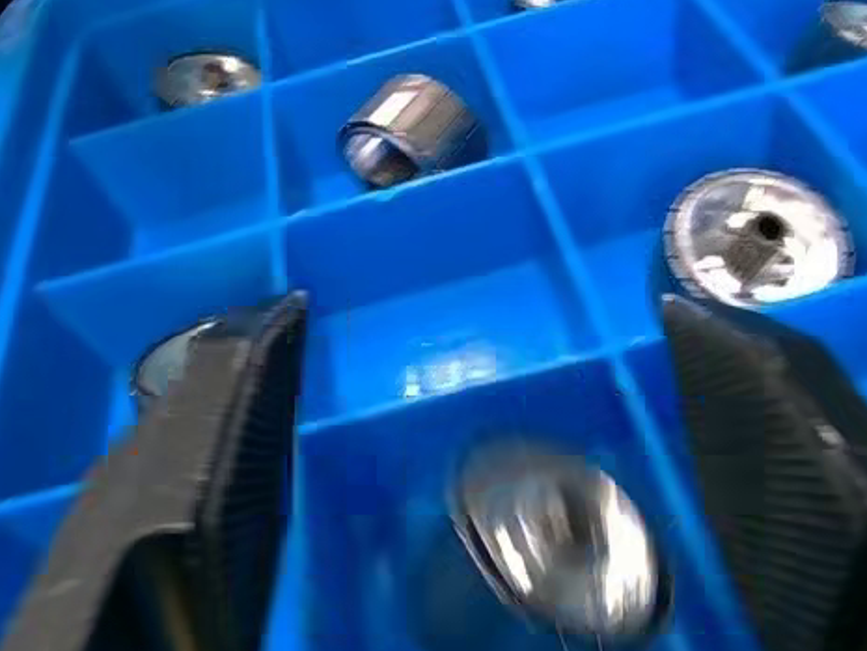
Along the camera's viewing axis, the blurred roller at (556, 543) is 99 millimeters out.
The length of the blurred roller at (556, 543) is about 32 millimeters.
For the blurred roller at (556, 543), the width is 23 millimeters.
